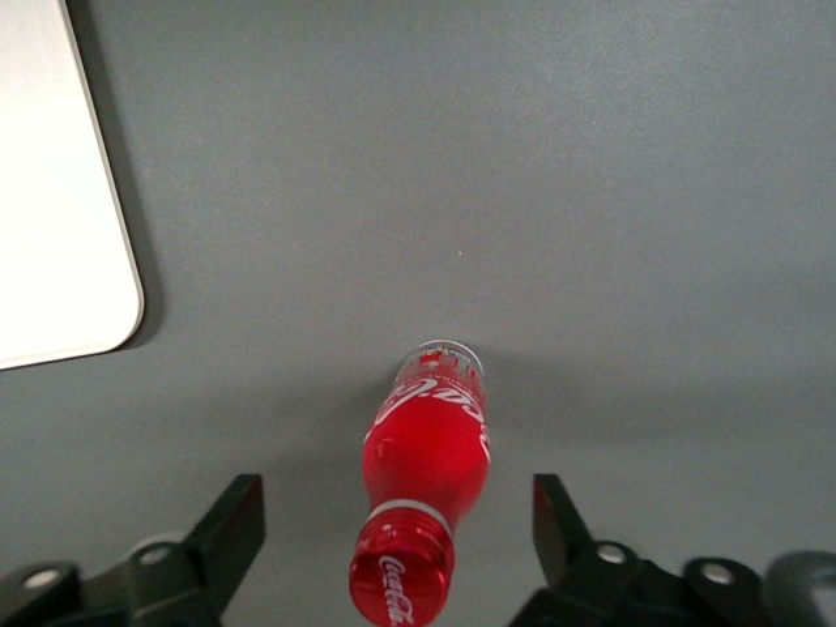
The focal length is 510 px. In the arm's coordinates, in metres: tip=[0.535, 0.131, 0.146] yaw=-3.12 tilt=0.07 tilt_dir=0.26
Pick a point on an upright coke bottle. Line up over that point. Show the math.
Upright coke bottle: at (429, 478)
Going straight down, the gripper lands at: (392, 487)
Error right in the picture ≈ 0.011 m
Error up in the picture ≈ -0.003 m
Picture right, in the arm's axes = (cos(yaw), sin(yaw)) = (cos(-3.12), sin(-3.12)) = (-1.000, -0.022)
Picture up, in the arm's axes = (-sin(yaw), cos(yaw)) = (0.022, -1.000)
Move = error right × picture right + error up × picture up = 0.011 × (-1.000, -0.022) + (-0.003) × (0.022, -1.000) = (-0.011, 0.003) m
Target = tip + move = (0.535, 0.131) + (-0.011, 0.003) = (0.524, 0.134) m
Distance to move = √((-0.011)² + 0.003²) = 0.011 m
Lined up to begin with (within 0.02 m)? 0.011 < 0.02, so yes
